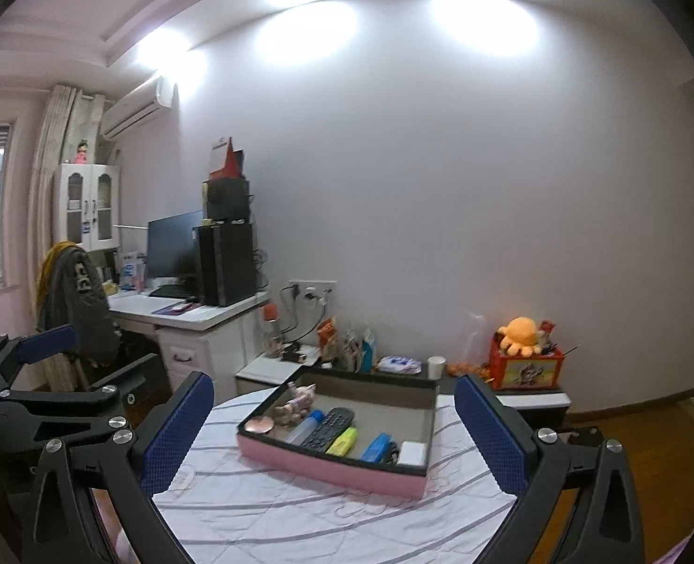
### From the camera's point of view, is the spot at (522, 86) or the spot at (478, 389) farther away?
The spot at (522, 86), I'd say.

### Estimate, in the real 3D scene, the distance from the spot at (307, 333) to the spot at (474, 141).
Approximately 124.9 centimetres.

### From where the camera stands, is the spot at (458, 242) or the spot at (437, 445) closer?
The closer one is the spot at (437, 445).

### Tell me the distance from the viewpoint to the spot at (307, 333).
Roughly 145.2 centimetres from the viewpoint.

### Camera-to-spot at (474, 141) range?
I'd say 111.6 centimetres.

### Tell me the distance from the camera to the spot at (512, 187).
About 110.6 centimetres.

